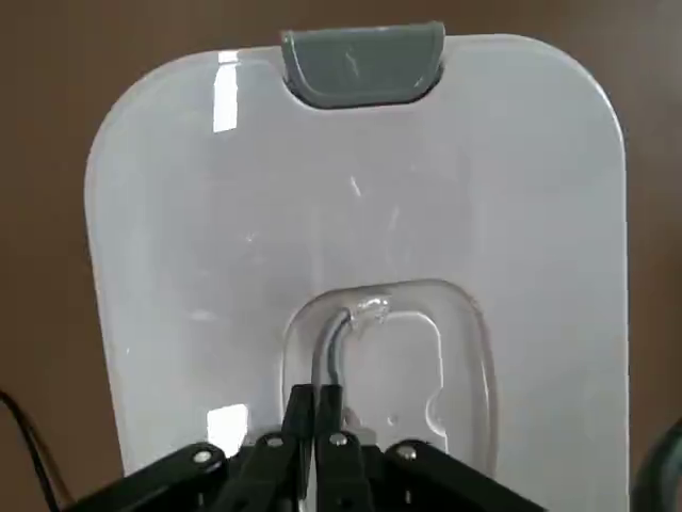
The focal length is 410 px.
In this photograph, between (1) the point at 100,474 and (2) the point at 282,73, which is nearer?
(2) the point at 282,73

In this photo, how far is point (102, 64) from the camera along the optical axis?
0.965 ft

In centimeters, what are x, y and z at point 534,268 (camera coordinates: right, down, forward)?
(8.6, 0.5, 18.4)

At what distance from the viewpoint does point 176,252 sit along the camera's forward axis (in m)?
0.170

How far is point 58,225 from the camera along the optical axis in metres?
0.305

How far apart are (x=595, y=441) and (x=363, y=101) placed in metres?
0.194

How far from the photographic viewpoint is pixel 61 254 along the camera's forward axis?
0.308m

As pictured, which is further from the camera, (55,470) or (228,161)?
(55,470)

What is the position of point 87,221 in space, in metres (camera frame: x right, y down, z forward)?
(-0.103, -0.015, 0.166)

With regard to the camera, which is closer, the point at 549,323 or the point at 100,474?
the point at 549,323

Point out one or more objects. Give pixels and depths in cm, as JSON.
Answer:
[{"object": "lid", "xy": [466, 373], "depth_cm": 19.1}, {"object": "grey clip", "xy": [362, 63], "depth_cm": 16.4}]

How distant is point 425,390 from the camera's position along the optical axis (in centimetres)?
19.2

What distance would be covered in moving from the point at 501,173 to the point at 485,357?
0.274 feet

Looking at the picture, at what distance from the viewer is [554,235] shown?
0.184 metres

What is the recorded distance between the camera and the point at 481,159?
0.178 meters

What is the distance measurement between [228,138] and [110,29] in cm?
20.8

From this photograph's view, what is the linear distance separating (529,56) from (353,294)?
0.414 ft

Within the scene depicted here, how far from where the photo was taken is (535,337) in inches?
7.44
